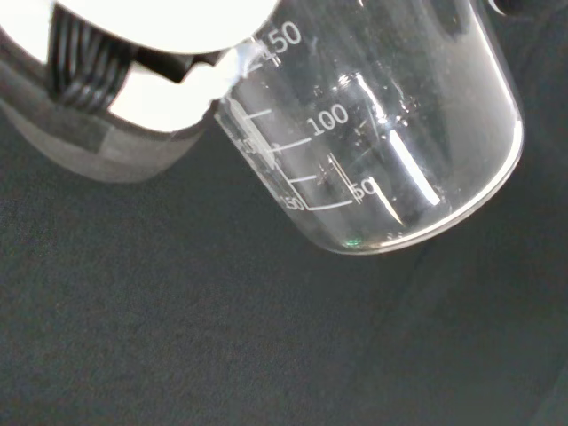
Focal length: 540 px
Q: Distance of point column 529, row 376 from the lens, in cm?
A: It's roughly 47.1 cm from the lens.
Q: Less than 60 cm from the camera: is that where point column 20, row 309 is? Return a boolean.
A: true
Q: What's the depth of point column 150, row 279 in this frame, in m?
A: That's 0.288 m.
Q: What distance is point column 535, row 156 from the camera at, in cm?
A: I'd estimate 40.2 cm.
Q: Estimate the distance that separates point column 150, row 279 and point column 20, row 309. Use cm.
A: It's about 6.2 cm.
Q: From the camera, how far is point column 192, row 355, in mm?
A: The depth is 311 mm.
